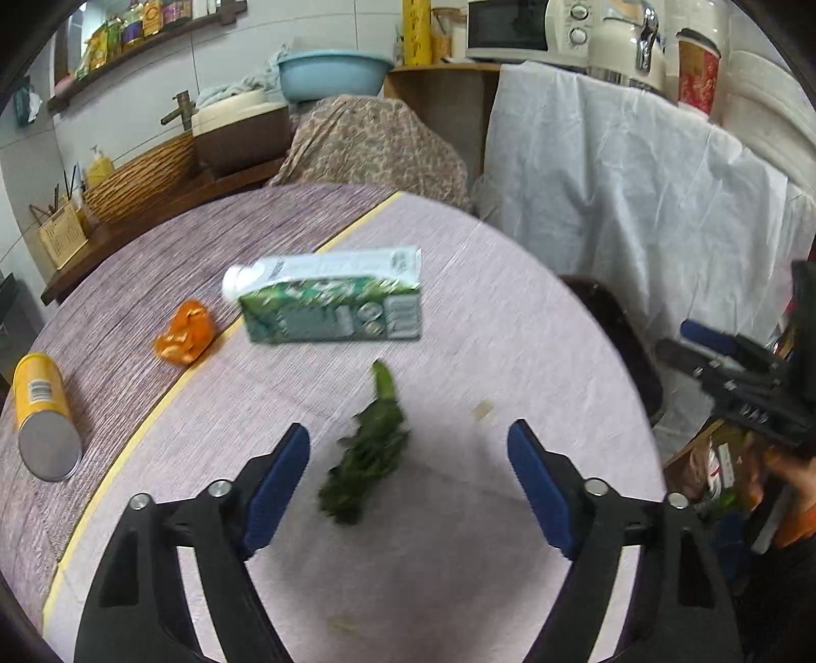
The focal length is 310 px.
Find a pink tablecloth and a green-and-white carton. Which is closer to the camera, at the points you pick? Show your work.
Pink tablecloth: at (510, 316), depth ≈ 21.8 cm
Green-and-white carton: at (332, 299), depth ≈ 17.4 cm
Depths: 17.4 < 21.8
Answer: green-and-white carton
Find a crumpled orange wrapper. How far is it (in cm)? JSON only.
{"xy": [184, 333], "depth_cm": 18.5}
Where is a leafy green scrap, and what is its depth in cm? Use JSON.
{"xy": [370, 449], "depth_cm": 14.4}
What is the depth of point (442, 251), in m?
0.274
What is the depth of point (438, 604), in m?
0.102
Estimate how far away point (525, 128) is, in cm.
51.8
